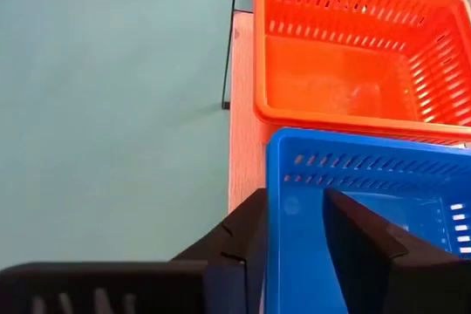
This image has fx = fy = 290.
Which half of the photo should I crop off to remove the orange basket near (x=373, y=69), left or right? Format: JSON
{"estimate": "right"}

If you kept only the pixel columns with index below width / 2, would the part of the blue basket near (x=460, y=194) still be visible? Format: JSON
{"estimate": "no"}

